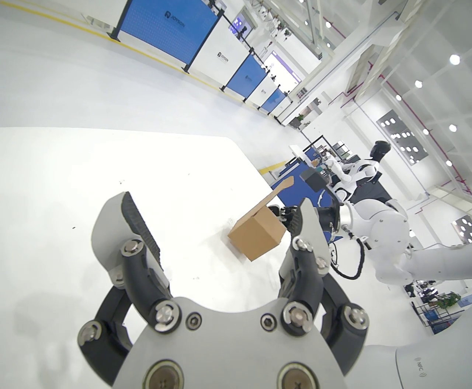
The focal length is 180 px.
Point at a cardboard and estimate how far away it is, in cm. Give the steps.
Pixel: (258, 231)
Endpoints: (257, 204), (284, 234)
Apparent size = sqrt((284 - 257)^2 + (234 - 204)^2) = 40 px
Real size: about 8.6 cm
Distance from the camera = focal length * real size / apparent size = 180 * 8.6 / 40 = 38.7 cm
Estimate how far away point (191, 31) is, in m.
2.661
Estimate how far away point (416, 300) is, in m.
4.867
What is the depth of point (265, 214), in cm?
38.4
